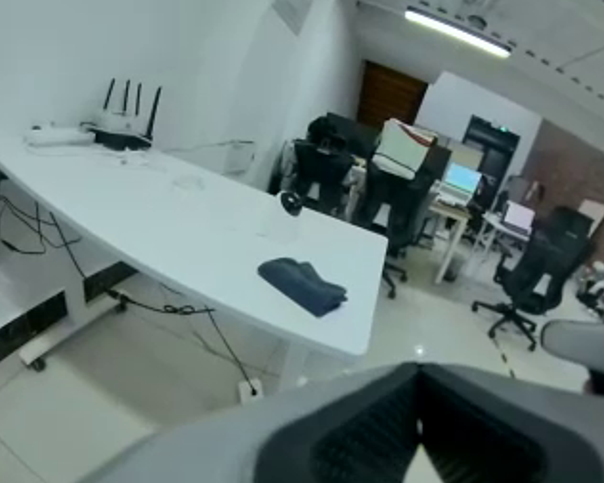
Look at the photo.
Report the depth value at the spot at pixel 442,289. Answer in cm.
Roughly 236.7 centimeters.

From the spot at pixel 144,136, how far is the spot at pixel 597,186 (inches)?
Roughly 270.8 inches.

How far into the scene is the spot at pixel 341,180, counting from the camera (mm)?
Roughly 2463 millimeters.

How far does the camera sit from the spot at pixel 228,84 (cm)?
Roughly 146.1 centimeters.

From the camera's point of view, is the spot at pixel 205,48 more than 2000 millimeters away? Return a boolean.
False

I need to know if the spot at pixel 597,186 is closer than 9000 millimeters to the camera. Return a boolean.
True

